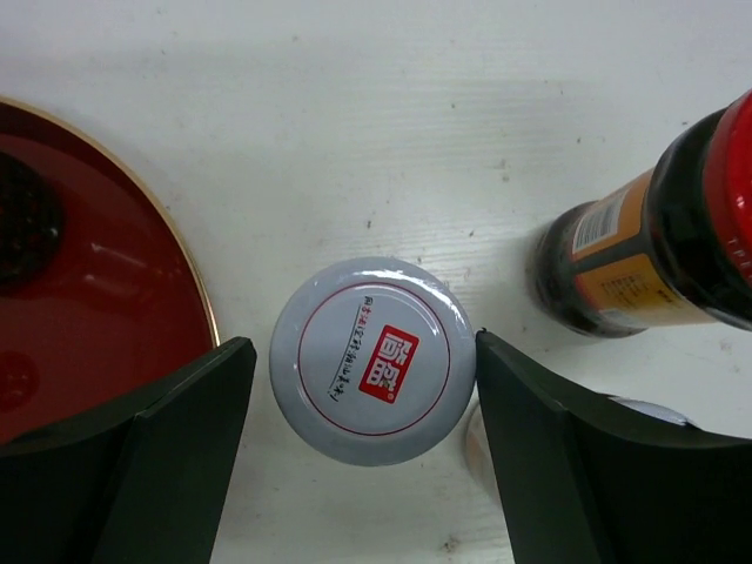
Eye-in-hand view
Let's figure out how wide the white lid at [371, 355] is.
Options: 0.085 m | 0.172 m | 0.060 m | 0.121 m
0.060 m
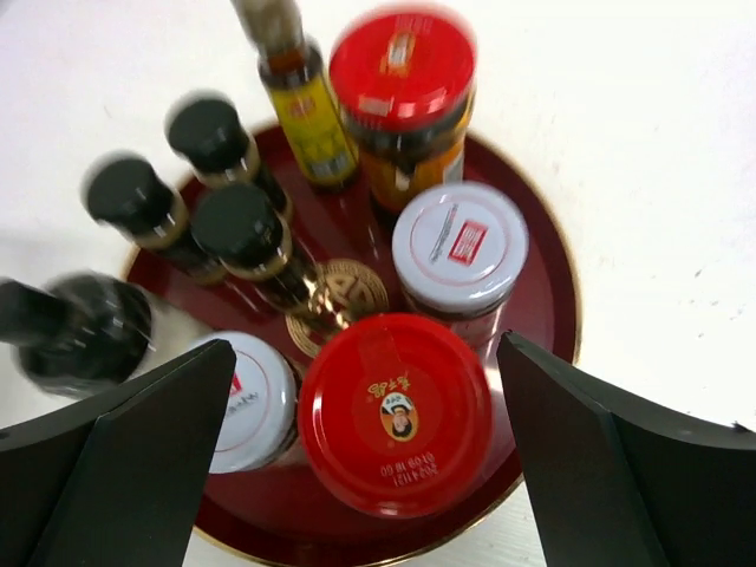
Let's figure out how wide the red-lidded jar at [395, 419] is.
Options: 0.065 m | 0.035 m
0.065 m
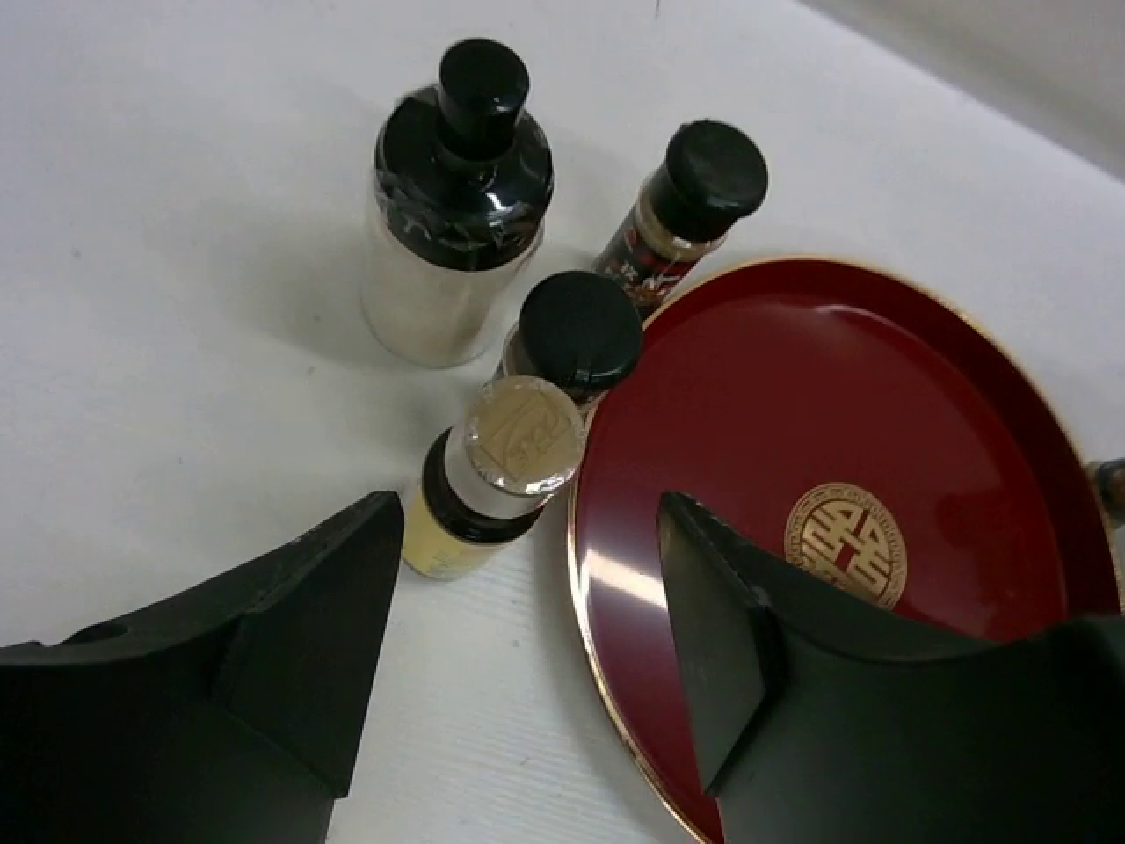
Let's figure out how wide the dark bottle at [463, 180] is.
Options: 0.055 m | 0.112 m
0.055 m
